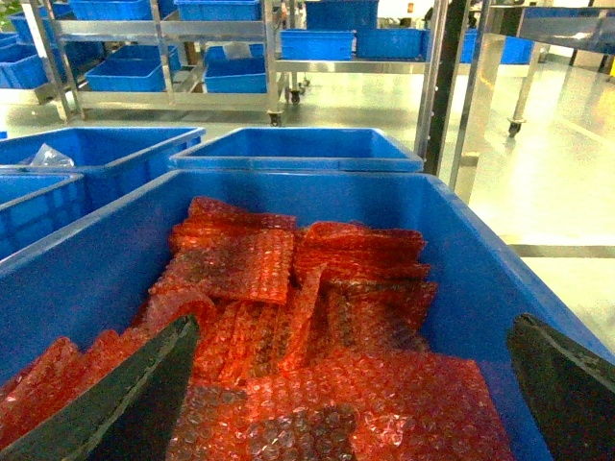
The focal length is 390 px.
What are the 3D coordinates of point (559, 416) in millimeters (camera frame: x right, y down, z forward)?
(53, 38, 83)

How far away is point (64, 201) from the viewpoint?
0.466m

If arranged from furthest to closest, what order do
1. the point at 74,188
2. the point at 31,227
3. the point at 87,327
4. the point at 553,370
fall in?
the point at 74,188 > the point at 31,227 > the point at 87,327 > the point at 553,370

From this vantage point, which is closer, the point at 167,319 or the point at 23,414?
the point at 23,414

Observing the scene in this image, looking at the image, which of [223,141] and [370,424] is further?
[223,141]

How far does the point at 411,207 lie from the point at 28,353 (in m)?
0.428

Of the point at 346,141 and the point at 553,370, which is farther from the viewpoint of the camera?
the point at 346,141

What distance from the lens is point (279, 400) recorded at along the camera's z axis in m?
0.244

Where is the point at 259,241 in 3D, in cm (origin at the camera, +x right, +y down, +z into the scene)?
(-6.0, 0.3, 43.8)

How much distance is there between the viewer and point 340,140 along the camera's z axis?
36.96 inches

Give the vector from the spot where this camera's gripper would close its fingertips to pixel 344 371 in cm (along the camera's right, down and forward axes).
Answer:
(1.2, 6.7, 15.9)

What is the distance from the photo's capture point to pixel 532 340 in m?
0.091

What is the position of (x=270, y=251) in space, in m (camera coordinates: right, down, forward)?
(-0.046, 0.013, 0.421)

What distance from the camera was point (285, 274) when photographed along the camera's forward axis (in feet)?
1.271

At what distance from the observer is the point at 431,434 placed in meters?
0.216

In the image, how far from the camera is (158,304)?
35.7cm

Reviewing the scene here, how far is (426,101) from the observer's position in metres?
0.744

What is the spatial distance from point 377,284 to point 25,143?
0.812m

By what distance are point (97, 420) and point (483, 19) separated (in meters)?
0.802

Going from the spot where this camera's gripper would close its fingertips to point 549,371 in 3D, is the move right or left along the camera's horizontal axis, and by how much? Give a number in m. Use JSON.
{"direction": "right", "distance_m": 0.043}

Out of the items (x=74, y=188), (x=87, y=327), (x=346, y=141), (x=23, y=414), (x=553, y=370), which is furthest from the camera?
(x=346, y=141)

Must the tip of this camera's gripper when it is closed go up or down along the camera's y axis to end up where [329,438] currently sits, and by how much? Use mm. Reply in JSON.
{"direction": "down", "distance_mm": 91}

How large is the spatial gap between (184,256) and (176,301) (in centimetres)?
10.3

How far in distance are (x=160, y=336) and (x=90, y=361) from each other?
0.662 feet

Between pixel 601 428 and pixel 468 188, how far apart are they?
76.7cm

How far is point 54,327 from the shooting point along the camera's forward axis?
276mm

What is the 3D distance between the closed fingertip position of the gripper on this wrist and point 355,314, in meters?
0.291
